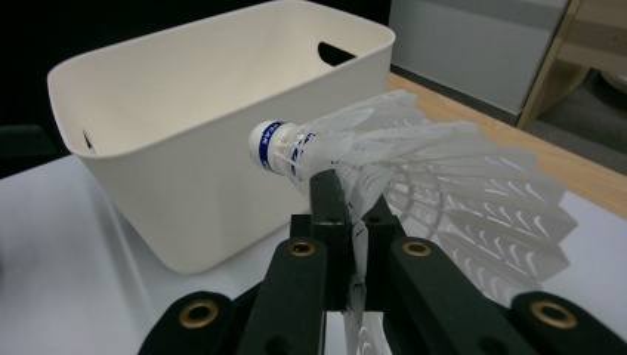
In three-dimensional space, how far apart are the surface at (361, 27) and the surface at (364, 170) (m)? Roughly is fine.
about 0.25 meters
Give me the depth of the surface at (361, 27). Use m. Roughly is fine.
about 0.30 meters
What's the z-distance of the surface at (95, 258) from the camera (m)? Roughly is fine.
about 0.30 meters
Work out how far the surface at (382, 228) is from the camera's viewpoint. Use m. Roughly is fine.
about 0.08 meters
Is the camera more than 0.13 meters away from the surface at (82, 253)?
yes
